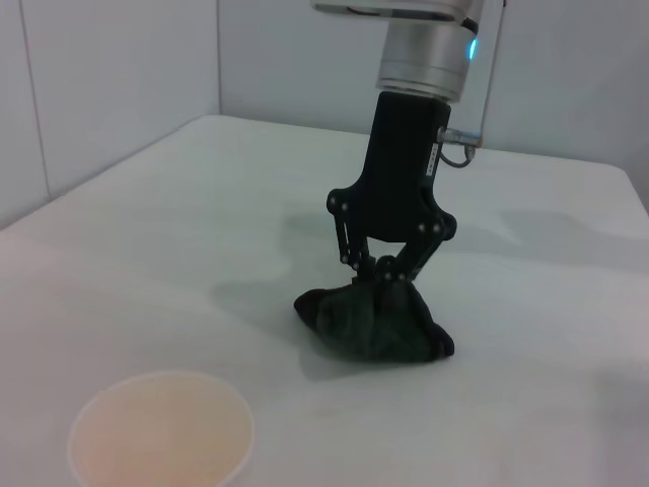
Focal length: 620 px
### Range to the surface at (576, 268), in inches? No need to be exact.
It's roughly 23 in from the lens.

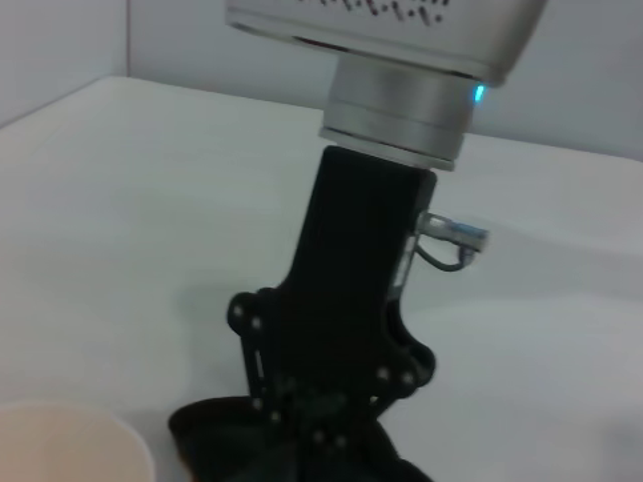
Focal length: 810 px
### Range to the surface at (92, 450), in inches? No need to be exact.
It's roughly 10 in from the lens.

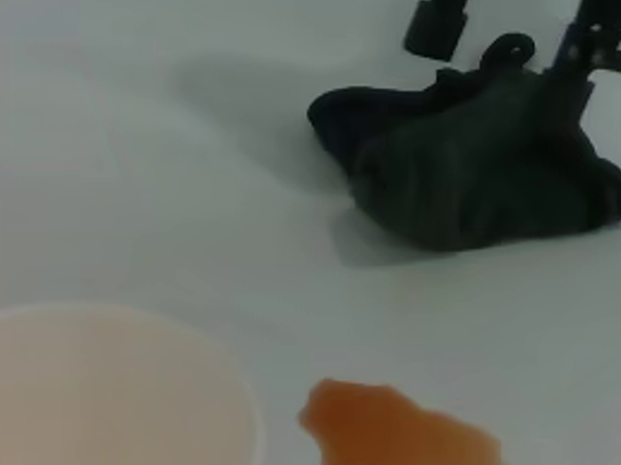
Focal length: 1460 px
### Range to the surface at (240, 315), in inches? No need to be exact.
It's roughly 17 in from the lens.

